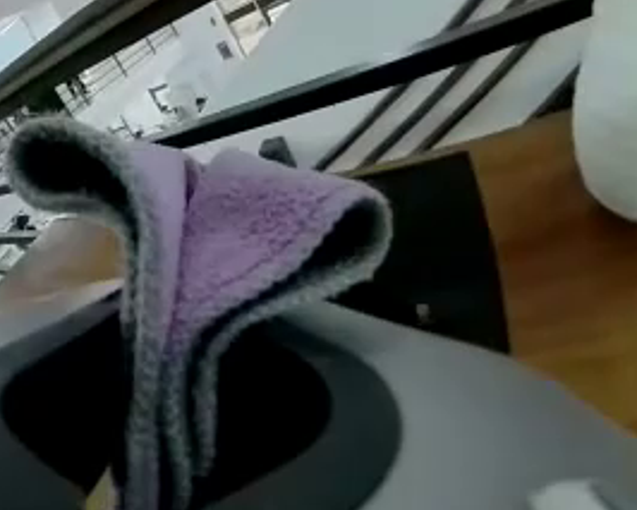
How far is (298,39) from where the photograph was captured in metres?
1.674

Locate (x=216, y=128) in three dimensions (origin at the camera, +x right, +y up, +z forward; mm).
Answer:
(-149, 188, 519)

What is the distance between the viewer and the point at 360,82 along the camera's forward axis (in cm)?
44.4

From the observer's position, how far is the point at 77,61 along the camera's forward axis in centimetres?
42.8

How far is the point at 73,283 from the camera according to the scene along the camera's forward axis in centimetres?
46.0

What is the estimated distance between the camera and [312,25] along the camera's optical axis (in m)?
1.631

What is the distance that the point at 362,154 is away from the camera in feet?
6.351

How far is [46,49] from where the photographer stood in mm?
405

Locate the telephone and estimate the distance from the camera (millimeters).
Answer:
(439, 247), 245 millimeters

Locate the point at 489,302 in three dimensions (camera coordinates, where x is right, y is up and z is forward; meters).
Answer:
(0.098, -0.031, 0.228)

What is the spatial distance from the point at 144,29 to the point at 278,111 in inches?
9.04

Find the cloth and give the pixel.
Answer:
(204, 216)

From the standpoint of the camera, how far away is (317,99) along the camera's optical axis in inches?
18.29
